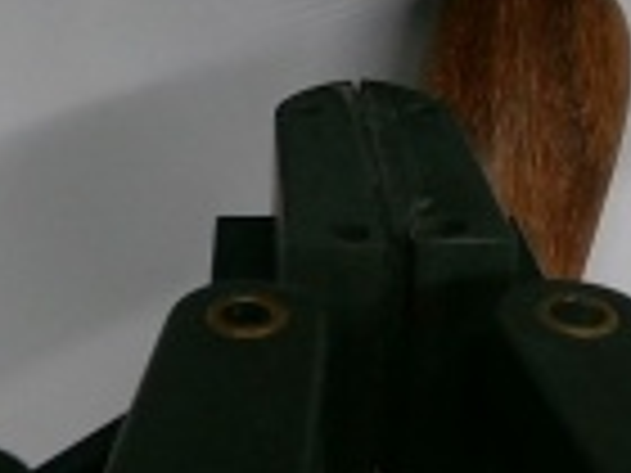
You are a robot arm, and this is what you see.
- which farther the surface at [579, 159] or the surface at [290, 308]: The surface at [579, 159].
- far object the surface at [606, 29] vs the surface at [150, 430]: The surface at [606, 29].
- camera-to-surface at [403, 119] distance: 10 cm.
